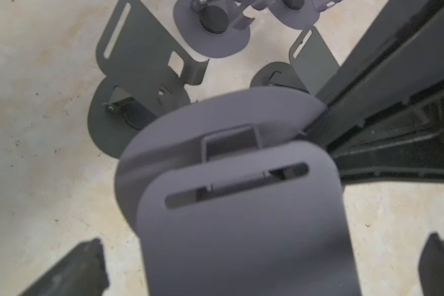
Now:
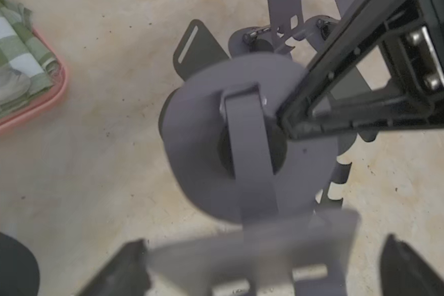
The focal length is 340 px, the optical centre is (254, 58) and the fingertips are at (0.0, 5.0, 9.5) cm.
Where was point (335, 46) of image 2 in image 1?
[368, 83]
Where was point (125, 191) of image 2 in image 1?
[45, 216]
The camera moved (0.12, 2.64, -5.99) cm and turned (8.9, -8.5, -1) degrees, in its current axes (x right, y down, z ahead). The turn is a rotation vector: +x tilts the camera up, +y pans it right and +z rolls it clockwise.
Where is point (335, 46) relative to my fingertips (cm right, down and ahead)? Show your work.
Match in image 1: (368, 83)
Lens distortion: small
With the camera's turn undone = (368, 83) rotated by (-8.9, 8.5, 1) degrees = (430, 143)
Disparity in y = 143 − 46 = 97 px
Pixels from centre = 143 − 58 = 85 px
Depth = (focal length × move down − pixels from centre × move ahead) / disparity = (340 × 2.64 − 85 × (-5.99)) / 97 = (897.6 − (-509.15)) / 97 = 1406.75 / 97 = 14.5 cm
Right of the camera = (x − centre x) × depth / focal length = (335 − 254) × 14.5 / 340 = 3.5 cm
Down from the camera = (y − centre y) × depth / focal length = (46 − 58) × 14.5 / 340 = -0.5 cm
From the fingertips = (right, down, depth) − fingertips = (3.5, -0.5, 14.5) − (0.0, 5.0, 9.5) = (3.5, -5.5, 5.0) cm
Between the fingers? no
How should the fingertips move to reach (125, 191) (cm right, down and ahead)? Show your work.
Match in image 1: (45, 216)
Lens distortion: small
With the camera's turn undone = (45, 216) rotated by (-8.9, 8.5, 1) degrees = (92, 266)
Disparity in y = 266 − 191 = 75 px
Pixels from centre = 266 − 58 = 208 px
Depth = (focal length × move down − pixels from centre × move ahead) / disparity = (340 × 2.64 − 208 × (-5.99)) / 75 = (897.6 − (-1245.92)) / 75 = 2143.52 / 75 = 28.6 cm
Right of the camera ≈ -11.0 cm
Down from the camera ≈ 10.4 cm
From the fingertips = (right, down, depth) − fingertips = (-11.0, 10.4, 28.6) − (0.0, 5.0, 9.5) = (-11.0, 5.4, 19.1) cm
Between the fingers? no
